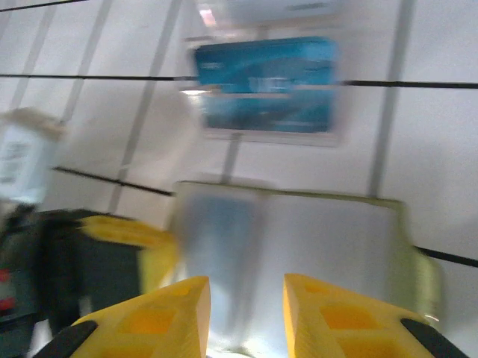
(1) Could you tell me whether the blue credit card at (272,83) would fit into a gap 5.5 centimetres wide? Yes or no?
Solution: No.
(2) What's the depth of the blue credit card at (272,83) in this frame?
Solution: 18.0 centimetres.
